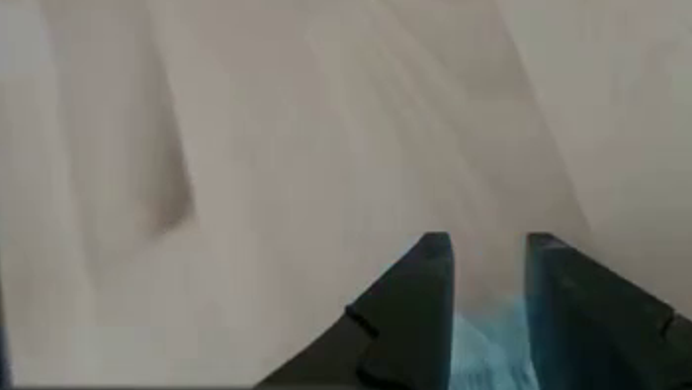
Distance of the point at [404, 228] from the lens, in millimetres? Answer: Estimated at 136 millimeters.
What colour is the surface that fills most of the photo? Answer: Beige.
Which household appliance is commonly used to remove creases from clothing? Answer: An iron.
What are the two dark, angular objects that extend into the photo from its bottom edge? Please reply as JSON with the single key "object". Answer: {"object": "gripper jaws"}
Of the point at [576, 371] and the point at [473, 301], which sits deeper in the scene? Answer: That would be the point at [473, 301].
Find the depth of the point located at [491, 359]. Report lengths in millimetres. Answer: It's about 123 millimeters away.
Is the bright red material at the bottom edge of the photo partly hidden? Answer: Partly hidden, but light blue, not red.
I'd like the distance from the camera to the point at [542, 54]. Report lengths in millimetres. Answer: Depth: 120 millimeters.
